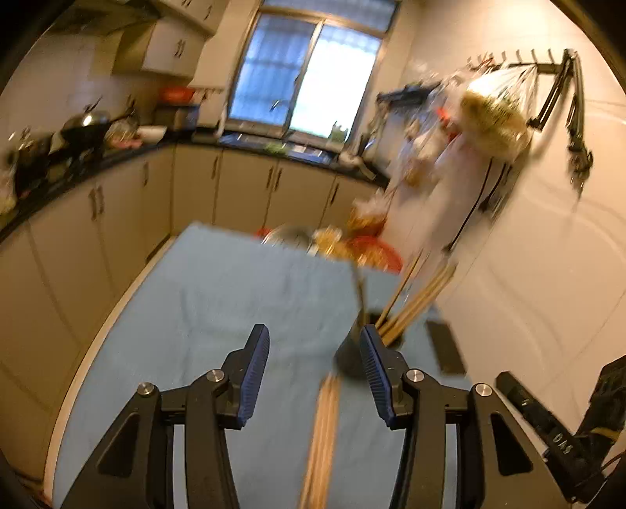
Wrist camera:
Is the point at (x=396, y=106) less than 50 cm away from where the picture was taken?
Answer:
no
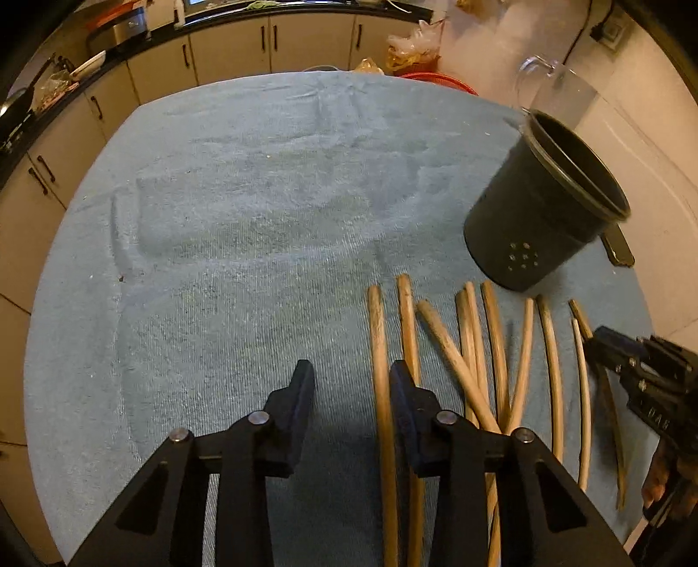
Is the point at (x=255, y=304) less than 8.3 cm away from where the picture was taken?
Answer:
no
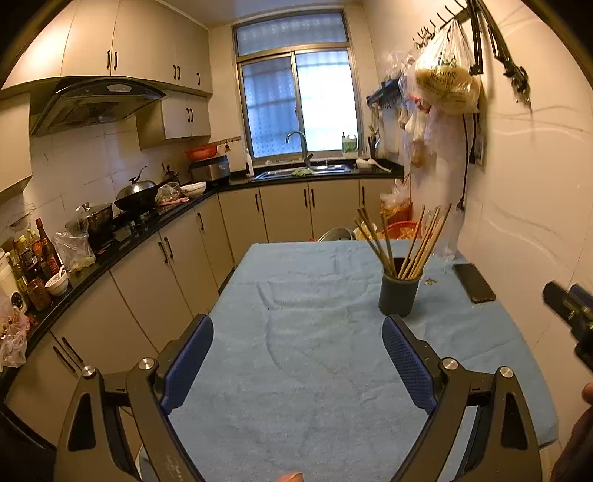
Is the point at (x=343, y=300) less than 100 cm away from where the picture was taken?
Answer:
yes
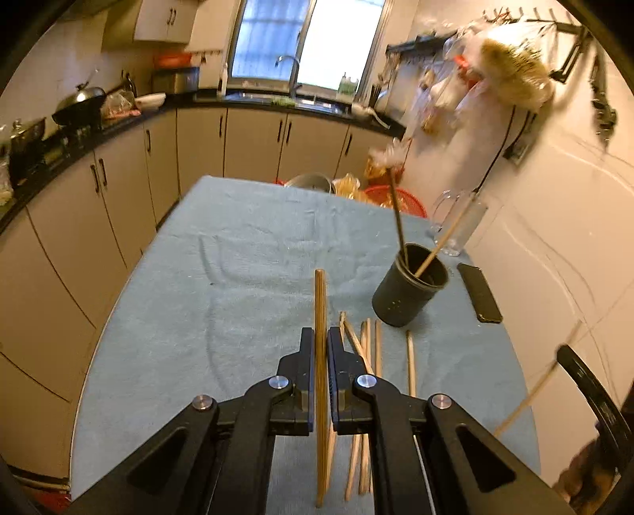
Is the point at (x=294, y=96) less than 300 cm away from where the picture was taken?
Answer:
yes
